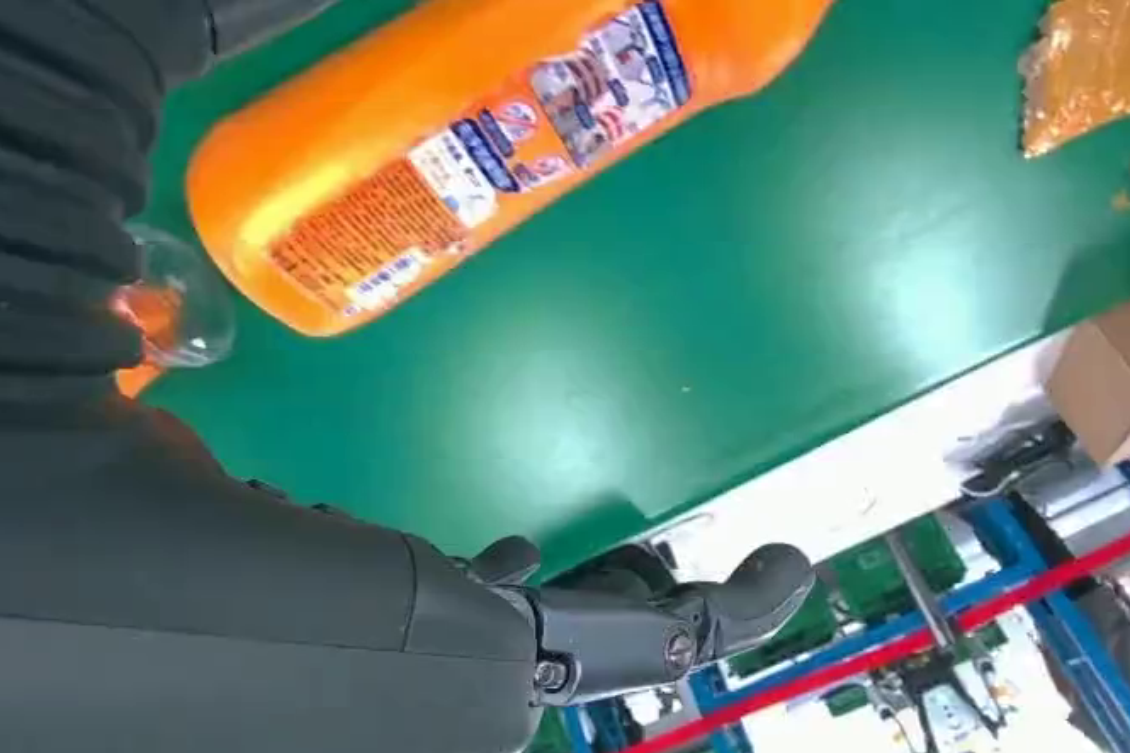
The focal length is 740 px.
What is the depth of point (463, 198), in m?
0.27
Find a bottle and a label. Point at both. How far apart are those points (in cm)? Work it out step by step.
Bottle: at (393, 160), depth ~ 25.0 cm
Label: at (597, 92), depth ~ 25.6 cm
Offset in the image plane ~ 7.4 cm
Depth offset = 25.6 - 25.0 = 0.6 cm
Distance = sqrt(offset in the image plane**2 + depth offset**2) = sqrt(7.4**2 + 0.6**2) = 7.4 cm
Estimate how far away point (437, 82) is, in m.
0.24
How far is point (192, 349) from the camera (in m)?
0.35
